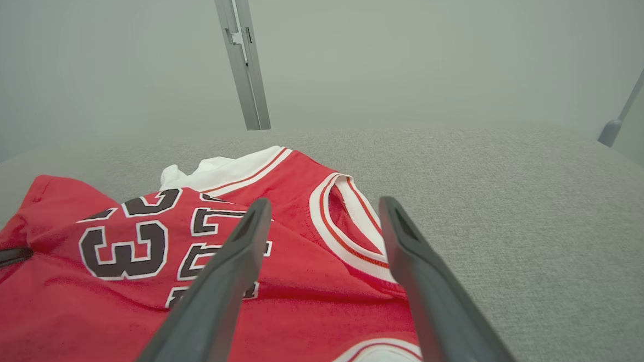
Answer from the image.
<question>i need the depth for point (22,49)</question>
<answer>Point (22,49) sits about 26.9 inches away.</answer>
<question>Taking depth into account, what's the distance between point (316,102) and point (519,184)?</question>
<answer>I'd say 21.6 inches.</answer>
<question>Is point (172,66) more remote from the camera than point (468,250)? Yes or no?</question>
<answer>Yes.</answer>
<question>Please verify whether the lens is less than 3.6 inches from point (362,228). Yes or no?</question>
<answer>No.</answer>
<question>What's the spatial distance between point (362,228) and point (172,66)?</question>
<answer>I'd say 28.7 inches.</answer>
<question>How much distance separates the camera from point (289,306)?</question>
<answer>7.1 inches from the camera.</answer>
